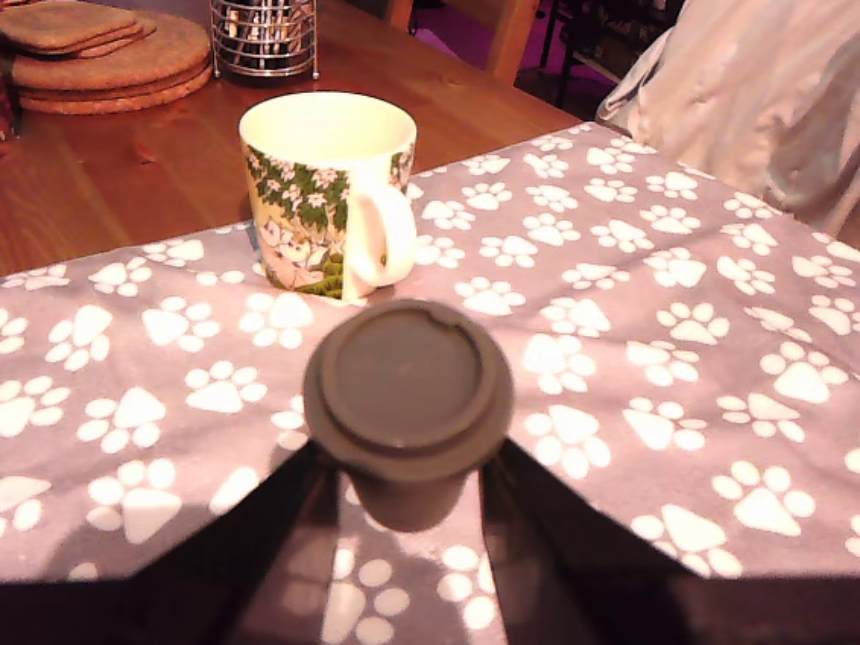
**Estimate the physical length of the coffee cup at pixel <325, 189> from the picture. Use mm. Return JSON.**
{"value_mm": 107}

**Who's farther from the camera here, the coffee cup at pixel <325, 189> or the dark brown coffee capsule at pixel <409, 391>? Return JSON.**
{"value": "coffee cup"}

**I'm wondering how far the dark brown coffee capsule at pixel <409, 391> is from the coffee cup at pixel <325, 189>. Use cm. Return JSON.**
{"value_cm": 19.9}

